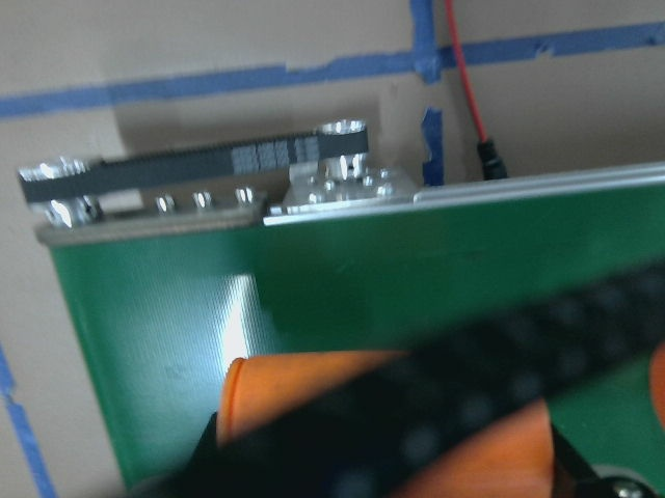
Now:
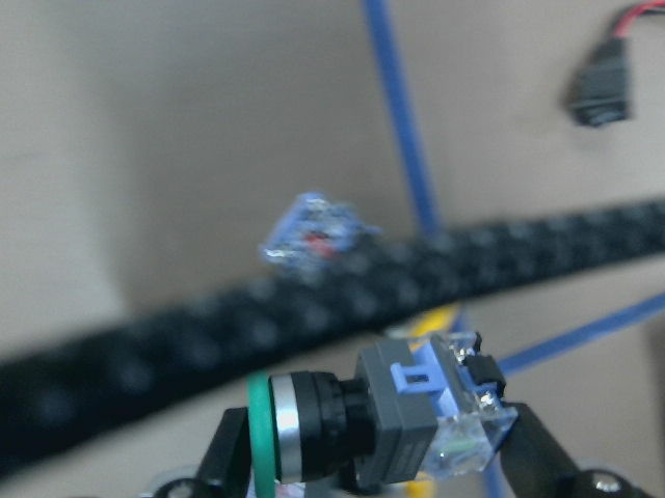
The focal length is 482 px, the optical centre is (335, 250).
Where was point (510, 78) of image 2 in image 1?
out of view
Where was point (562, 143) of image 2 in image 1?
out of view
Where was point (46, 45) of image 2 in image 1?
out of view
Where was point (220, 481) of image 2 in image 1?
on the gripper
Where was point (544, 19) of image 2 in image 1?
out of view
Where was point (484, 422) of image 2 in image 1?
moved
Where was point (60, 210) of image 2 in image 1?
out of view
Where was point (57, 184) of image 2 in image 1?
out of view
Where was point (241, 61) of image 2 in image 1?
out of view
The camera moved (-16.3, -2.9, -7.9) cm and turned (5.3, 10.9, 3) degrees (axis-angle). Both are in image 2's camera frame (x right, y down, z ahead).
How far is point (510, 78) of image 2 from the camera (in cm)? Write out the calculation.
Same point in image 1: out of view, so can't triangulate
Estimated depth ≈ 27.6 cm
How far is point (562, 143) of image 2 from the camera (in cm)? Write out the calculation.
Same point in image 1: out of view, so can't triangulate
Estimated depth ≈ 29.3 cm
